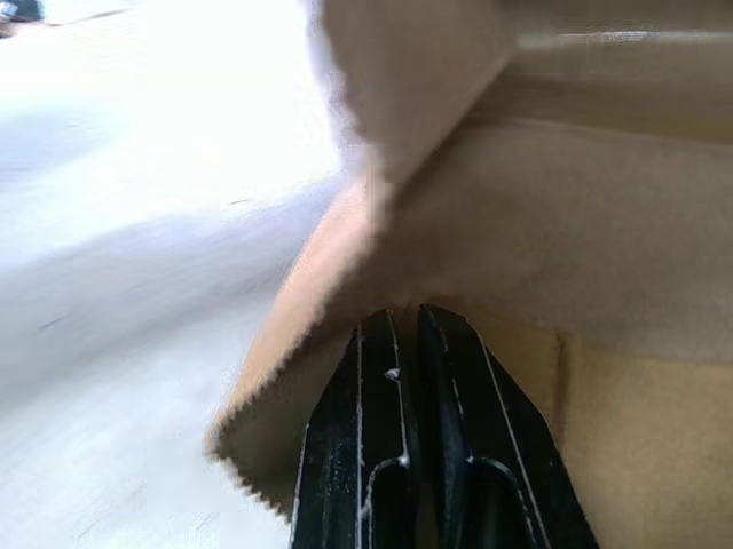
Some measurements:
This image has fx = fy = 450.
Question: How far is point (62,479) from point (134,375) in mm?
Answer: As the crow flies, point (62,479) to point (134,375) is 27 mm.

Question: i need the depth for point (62,479)
Report lengths in mm.
Answer: In camera coordinates, point (62,479) has a depth of 97 mm.

Question: ok so point (134,375) and point (598,379), which one is further away from the camera in this shot
Answer: Comparing point (598,379) and point (134,375), the more distant object is point (134,375).

